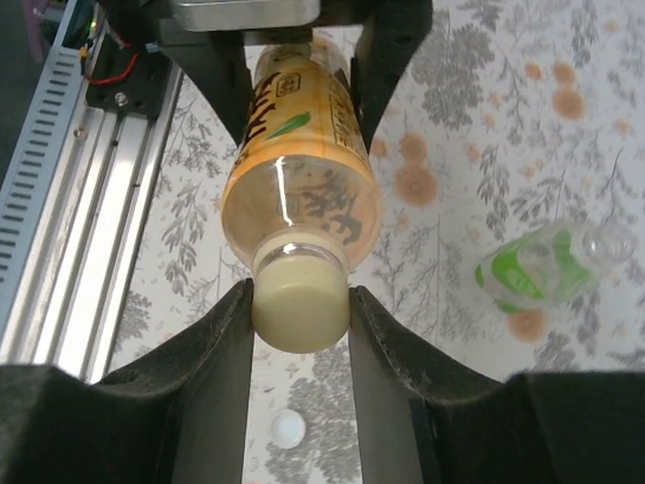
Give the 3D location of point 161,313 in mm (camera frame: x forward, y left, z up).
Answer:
(411, 144, -63)

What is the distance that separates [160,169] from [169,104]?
71 mm

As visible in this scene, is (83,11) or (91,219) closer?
(91,219)

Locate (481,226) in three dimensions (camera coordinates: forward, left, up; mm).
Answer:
(484, -163, 16)

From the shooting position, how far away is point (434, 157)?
495 mm

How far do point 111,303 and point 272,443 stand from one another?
18.6 centimetres

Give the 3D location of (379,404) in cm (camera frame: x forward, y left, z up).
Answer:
(8.9, -1.1, -3.1)

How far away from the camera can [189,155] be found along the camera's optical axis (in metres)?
0.451

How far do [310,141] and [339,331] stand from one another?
65 mm

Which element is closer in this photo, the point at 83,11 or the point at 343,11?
the point at 343,11

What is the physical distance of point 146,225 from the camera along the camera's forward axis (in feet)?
1.404

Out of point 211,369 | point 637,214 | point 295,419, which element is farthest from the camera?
point 637,214

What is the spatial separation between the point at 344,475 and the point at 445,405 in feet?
1.314

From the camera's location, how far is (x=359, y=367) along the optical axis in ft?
0.404

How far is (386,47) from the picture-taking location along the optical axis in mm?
187

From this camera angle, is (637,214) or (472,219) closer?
(472,219)

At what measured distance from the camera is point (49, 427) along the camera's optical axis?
3.6cm

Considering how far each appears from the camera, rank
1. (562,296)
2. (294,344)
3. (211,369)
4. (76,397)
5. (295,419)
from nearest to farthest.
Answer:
(76,397)
(211,369)
(294,344)
(562,296)
(295,419)

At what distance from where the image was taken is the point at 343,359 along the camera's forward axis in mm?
427

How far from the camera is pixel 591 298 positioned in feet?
1.589

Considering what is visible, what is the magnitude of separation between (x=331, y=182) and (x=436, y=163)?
359 mm

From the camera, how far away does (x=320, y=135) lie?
0.539 ft

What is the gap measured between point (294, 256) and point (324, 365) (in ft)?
0.991
